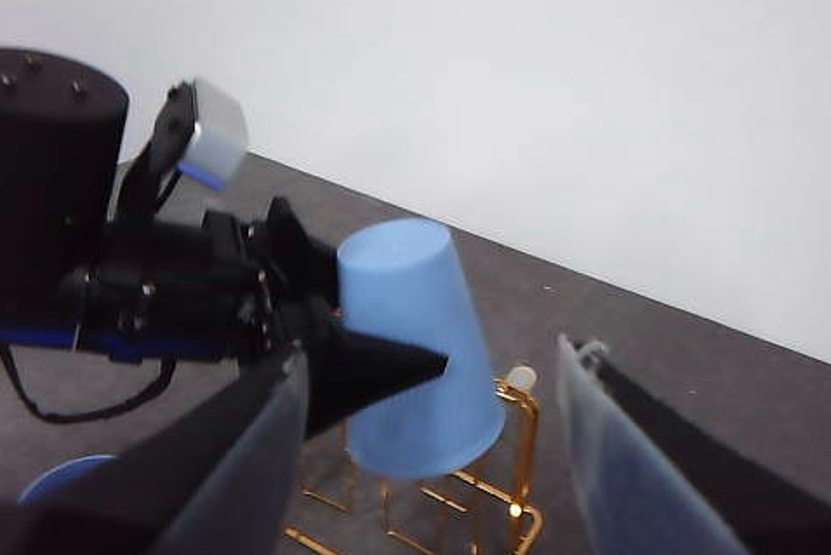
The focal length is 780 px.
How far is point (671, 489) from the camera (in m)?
0.088
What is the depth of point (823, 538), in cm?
6.3
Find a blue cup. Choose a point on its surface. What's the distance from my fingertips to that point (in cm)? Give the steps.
Where the fingertips would meet: pixel (454, 399), depth: about 12.3 cm
Blue cup: pixel (402, 279), depth: about 32.9 cm
Ahead = object depth - fingertip depth = 32.9 - 12.3 = 20.6 cm
Right of the fingertips: about -2.0 cm
Down from the fingertips: about -0.1 cm
Total distance = sqrt(ahead^2 + right^2 + down^2) = sqrt(20.6^2 + (-2.0)^2 + (-0.1)^2) = 20.7 cm
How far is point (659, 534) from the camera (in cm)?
9.2
